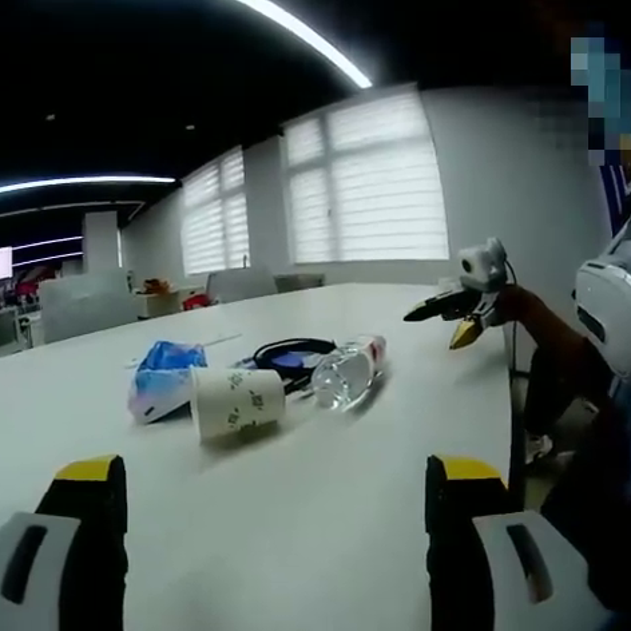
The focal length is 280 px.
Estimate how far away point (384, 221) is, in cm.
230.1
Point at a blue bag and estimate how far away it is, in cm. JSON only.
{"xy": [159, 379], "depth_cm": 27.8}
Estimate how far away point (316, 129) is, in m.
2.461
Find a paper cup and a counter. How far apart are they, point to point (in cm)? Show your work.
Paper cup: at (238, 403), depth ≈ 24.0 cm
Counter: at (193, 526), depth ≈ 14.9 cm
Gap in the image plane ≈ 7.0 cm
Depth gap = 24.0 − 14.9 = 9.1 cm
Straight-line distance = √(gap in the image plane² + depth gap²) = √(7.0² + 9.1²) = 11.5 cm
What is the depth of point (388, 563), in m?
0.111
